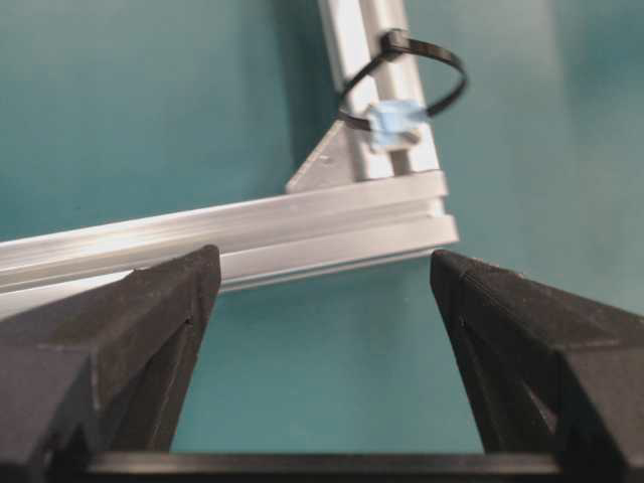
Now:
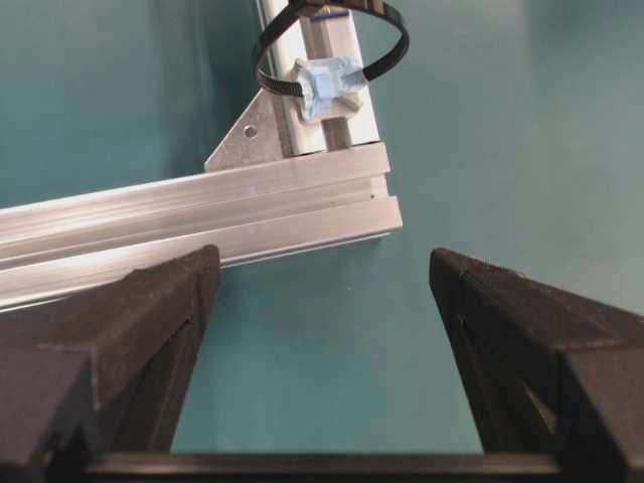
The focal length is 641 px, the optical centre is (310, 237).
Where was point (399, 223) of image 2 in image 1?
[454, 239]
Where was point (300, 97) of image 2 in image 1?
[370, 131]
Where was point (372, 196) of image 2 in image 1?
[429, 215]
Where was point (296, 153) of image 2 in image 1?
[364, 178]
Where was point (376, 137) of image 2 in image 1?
[436, 166]
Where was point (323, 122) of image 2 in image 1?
[389, 152]
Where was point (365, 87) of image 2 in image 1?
[427, 123]
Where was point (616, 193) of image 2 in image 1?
out of view
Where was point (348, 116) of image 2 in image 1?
[411, 148]
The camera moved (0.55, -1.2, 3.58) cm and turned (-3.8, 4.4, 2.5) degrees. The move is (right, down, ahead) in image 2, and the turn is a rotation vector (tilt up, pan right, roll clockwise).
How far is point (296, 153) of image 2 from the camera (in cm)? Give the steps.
Match in image 1: (364, 178)
Lens distortion: small
Corrected for the turn = (364, 178) rotated by (3.8, -4.4, -2.5) degrees = (311, 134)
Shift in y = 134 - 153 = -19 px
Pixels from centre = 134 - 237 = -103 px
Depth = (focal length * move down - pixels from centre * move ahead) / shift = (641 * (-1.2) - (-103) * 3.58) / (-19) = (-769.2 - (-368.74)) / (-19) = -400.46 / (-19) = 21.1 cm
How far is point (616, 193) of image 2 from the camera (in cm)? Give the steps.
Match in image 1: out of view, so can't triangulate
Depth by eye ~ 25.4 cm
